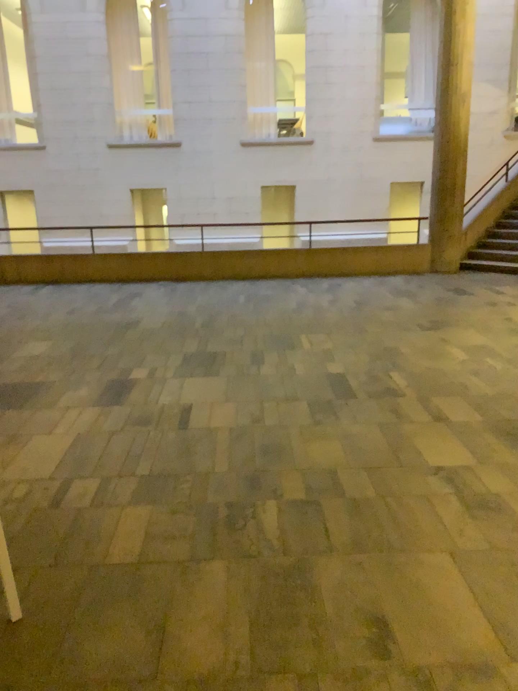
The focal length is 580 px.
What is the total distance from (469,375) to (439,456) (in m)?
1.41

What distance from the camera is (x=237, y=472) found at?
3.15 m

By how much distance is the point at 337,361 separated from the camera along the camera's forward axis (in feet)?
15.9

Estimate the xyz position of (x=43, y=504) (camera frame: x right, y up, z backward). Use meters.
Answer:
(-1.06, -0.82, -2.85)

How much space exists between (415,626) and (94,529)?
1443 mm

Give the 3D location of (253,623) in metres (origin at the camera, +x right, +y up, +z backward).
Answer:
(-0.02, -1.02, -2.06)

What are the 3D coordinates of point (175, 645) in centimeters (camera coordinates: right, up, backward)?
(-28, -105, -197)

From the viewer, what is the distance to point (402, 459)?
10.7 ft

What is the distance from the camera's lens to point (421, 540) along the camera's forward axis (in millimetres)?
2521

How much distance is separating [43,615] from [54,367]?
2941mm

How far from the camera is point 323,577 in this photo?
230 cm

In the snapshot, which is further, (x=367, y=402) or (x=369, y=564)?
(x=367, y=402)

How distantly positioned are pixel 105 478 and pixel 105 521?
1.44ft

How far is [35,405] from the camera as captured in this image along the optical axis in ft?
13.5

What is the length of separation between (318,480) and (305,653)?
1.18m

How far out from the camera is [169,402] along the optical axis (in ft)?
13.5

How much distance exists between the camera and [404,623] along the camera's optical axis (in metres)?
2.04

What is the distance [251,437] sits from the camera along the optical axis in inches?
141

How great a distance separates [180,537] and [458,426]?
1975 millimetres
